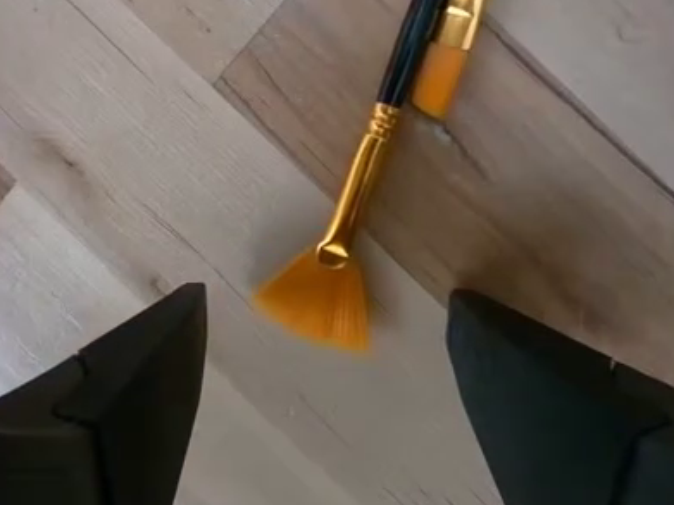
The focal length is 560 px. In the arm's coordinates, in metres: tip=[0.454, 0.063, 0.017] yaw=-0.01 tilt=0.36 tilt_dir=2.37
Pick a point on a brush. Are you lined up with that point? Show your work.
Brush: at (314, 295)
Spot straight below the gripper: (337, 321)
Error right in the picture ≈ -0.004 m
Error up in the picture ≈ 0.005 m
Picture right, in the arm's axes = (cos(yaw), sin(yaw)) = (cos(-0.01), sin(-0.01)) = (1.000, -0.010)
Picture up, in the arm's axes = (-sin(yaw), cos(yaw)) = (0.010, 1.000)
Move = error right * picture right + error up * picture up = -0.004 * (1.000, -0.010) + 0.005 * (0.010, 1.000) = (-0.004, 0.005) m
Target = tip + move = (0.454, 0.063) + (-0.004, 0.005) = (0.450, 0.068) m
Length of the move = sqrt((-0.004)^2 + 0.005^2) = 0.006 m
Lined up (within 0.02 m)? 0.006 < 0.02, so yes
